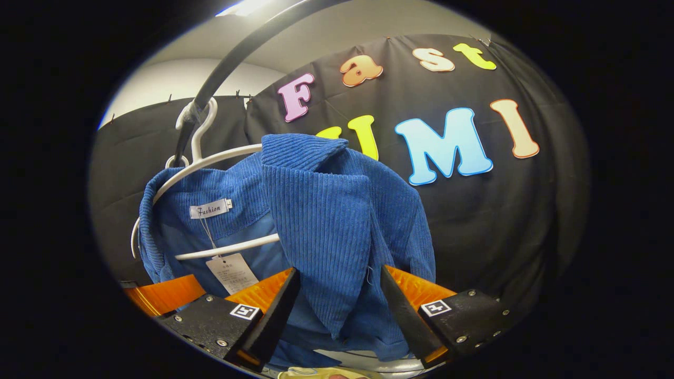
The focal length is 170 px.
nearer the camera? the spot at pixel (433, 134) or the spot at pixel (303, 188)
the spot at pixel (303, 188)

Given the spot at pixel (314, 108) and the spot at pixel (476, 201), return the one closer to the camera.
the spot at pixel (476, 201)

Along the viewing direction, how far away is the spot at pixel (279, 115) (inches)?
39.4 inches

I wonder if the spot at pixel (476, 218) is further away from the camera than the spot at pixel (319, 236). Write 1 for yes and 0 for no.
1

